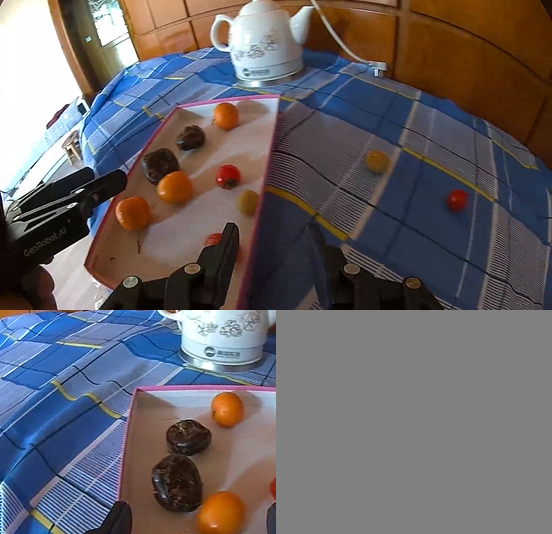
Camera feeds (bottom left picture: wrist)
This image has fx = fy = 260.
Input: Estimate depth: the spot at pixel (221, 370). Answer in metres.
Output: Around 0.390 m.
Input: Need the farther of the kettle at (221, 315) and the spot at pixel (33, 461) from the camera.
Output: The kettle at (221, 315).
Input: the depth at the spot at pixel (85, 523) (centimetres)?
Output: Around 20.5 cm.
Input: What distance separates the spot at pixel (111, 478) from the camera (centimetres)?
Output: Around 24.4 cm.
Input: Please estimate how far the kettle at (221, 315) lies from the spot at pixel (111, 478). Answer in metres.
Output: Around 0.275 m.
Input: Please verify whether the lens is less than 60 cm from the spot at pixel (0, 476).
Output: Yes.
